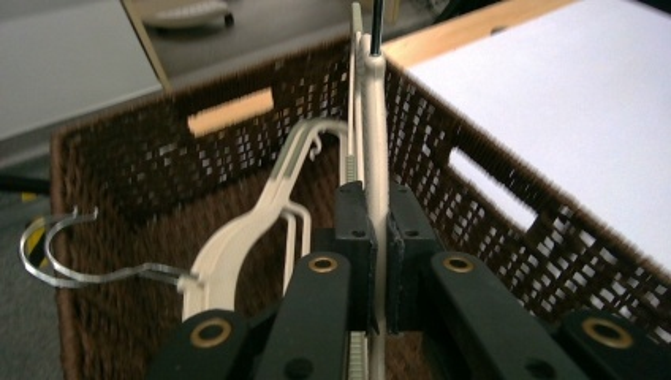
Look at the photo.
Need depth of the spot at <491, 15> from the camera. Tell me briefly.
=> The spot at <491, 15> lies at roughly 62.9 cm from the camera.
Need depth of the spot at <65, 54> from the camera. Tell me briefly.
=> The spot at <65, 54> lies at roughly 107.7 cm from the camera.
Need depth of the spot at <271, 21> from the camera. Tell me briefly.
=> The spot at <271, 21> lies at roughly 177.1 cm from the camera.
